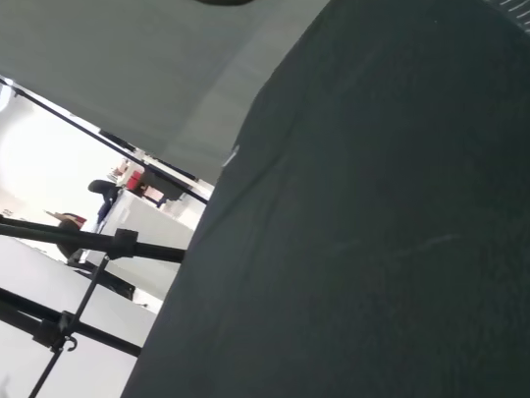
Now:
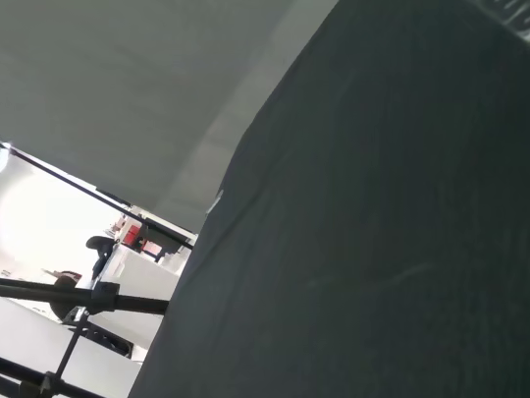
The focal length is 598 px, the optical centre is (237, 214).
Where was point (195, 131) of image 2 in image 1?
[205, 79]
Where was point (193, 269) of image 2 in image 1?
[210, 223]
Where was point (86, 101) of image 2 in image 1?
[97, 45]
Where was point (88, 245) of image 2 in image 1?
[92, 188]
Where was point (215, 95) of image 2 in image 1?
[226, 44]
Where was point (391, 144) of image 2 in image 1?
[419, 121]
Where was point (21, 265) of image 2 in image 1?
[23, 205]
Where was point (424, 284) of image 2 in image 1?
[449, 254]
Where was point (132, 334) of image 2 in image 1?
[133, 277]
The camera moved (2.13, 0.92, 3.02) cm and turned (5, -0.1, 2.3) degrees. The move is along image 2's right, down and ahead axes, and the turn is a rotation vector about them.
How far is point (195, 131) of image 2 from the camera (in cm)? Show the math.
In image 1: (205, 79)
Lens distortion: small
Without the rotation = (205, 79) rotated by (-5, 0.1, -2.3) degrees = (202, 134)
Disparity in x = 202 − 195 = 7 px, too small to triangulate
Depth ≈ 212.0 cm
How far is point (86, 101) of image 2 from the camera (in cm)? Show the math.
In image 1: (97, 45)
Lens distortion: small
Without the rotation = (97, 45) rotated by (-5, 0.1, -2.3) degrees = (95, 106)
Disparity in x = 95 − 86 = 9 px, too small to triangulate
Depth ≈ 205.5 cm
